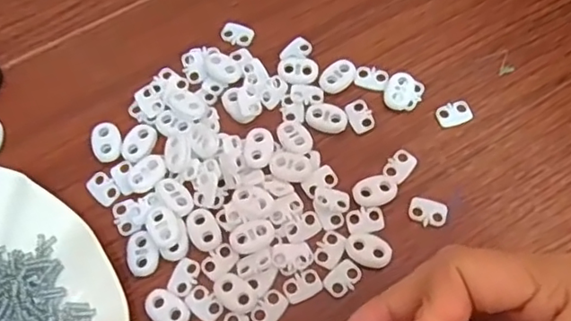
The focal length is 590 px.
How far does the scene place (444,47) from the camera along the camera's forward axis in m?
0.341

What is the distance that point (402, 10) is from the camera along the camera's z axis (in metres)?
0.354

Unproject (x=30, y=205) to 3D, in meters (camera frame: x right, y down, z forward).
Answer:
(-0.124, 0.022, 0.287)

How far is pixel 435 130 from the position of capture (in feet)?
1.047

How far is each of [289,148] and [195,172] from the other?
0.168 feet

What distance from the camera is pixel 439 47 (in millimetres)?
341

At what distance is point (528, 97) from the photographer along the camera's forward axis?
32.8 cm

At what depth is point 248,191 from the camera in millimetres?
299

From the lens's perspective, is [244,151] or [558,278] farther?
[244,151]

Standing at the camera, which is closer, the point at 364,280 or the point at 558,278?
the point at 558,278

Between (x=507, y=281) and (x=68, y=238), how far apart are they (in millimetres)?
198

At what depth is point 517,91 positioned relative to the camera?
32.9 cm

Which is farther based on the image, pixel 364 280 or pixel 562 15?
pixel 562 15

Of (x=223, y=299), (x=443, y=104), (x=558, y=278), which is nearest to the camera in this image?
(x=558, y=278)

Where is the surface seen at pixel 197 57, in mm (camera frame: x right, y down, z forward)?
(-50, -59, 337)

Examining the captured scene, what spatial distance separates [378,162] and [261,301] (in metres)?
0.095

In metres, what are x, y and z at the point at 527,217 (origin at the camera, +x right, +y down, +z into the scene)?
(0.123, 0.029, 0.299)

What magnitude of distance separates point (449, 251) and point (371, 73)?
0.143 m

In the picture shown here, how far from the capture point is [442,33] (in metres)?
0.345

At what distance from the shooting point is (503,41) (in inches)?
13.46

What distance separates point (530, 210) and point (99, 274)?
0.706ft

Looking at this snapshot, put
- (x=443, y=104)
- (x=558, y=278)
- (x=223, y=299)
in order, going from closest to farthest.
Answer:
1. (x=558, y=278)
2. (x=223, y=299)
3. (x=443, y=104)

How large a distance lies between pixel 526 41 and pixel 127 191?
241 millimetres
